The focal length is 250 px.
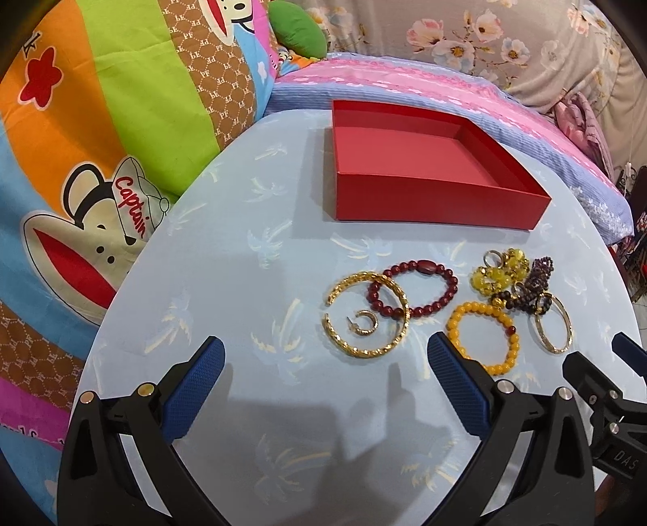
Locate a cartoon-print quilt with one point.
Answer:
[81, 121]

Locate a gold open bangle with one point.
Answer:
(398, 319)

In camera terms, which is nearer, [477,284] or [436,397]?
[436,397]

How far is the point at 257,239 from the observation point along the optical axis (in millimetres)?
207

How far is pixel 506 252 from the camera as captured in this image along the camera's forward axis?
19.8 cm

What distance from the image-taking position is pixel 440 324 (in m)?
0.16

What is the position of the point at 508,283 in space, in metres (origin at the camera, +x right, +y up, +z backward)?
(0.155, -0.017, -0.166)

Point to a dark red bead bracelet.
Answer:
(435, 306)

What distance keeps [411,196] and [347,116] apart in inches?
9.33

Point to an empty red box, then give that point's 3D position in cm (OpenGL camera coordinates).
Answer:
(428,198), at (9.0, 5.5, -19.6)

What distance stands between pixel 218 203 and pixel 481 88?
114.6 cm

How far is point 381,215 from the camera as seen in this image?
213mm

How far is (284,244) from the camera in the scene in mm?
204

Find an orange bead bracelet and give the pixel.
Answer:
(454, 323)

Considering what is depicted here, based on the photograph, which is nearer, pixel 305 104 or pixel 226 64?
pixel 226 64

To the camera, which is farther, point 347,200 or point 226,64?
point 226,64

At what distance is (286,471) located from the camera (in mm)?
102

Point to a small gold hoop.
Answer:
[370, 321]

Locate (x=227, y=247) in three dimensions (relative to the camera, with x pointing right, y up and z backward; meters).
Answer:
(-0.082, 0.014, -0.202)

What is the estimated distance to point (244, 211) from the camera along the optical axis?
0.23m

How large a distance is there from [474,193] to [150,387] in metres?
0.25

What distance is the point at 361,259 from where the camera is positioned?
19.4 cm

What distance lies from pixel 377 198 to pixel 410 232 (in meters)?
0.04
